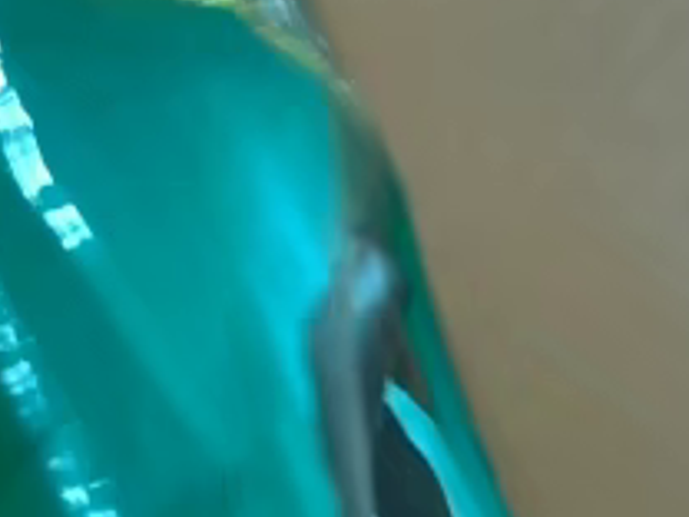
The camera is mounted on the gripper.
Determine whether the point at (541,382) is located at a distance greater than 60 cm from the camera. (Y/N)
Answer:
N
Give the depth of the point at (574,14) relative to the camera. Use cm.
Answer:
21.1 cm
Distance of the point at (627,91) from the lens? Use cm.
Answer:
20.9 cm
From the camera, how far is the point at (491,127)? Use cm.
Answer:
22.5 cm
